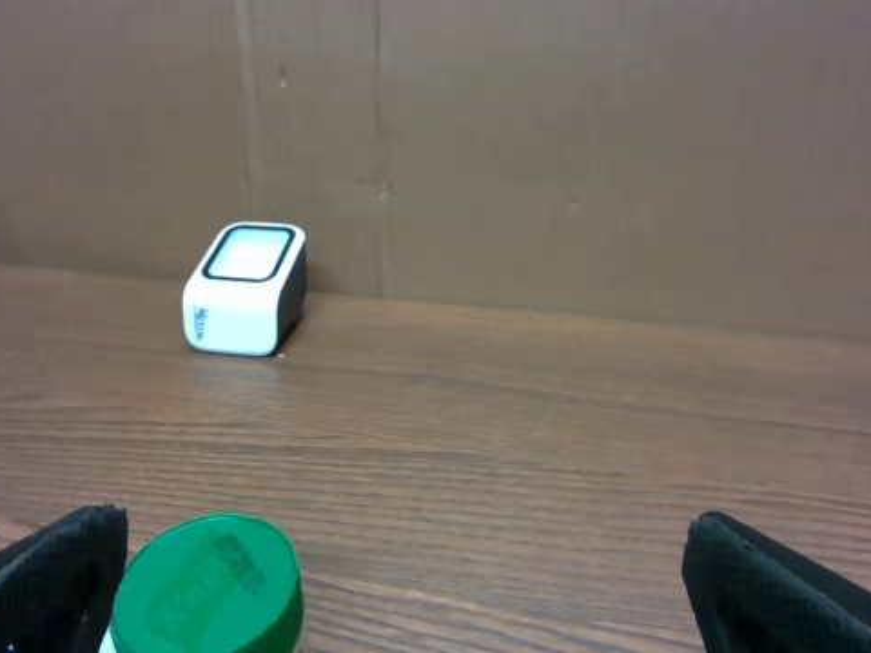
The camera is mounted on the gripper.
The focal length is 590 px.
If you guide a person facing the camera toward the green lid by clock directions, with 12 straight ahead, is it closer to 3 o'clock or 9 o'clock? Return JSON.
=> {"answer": "3 o'clock"}
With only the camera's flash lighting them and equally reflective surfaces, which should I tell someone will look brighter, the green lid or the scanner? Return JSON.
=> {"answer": "the green lid"}
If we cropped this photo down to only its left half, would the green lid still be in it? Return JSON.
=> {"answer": "yes"}
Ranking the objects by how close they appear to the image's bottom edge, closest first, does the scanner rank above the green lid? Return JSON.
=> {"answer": "no"}
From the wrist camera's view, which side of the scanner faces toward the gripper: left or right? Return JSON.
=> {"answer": "right"}
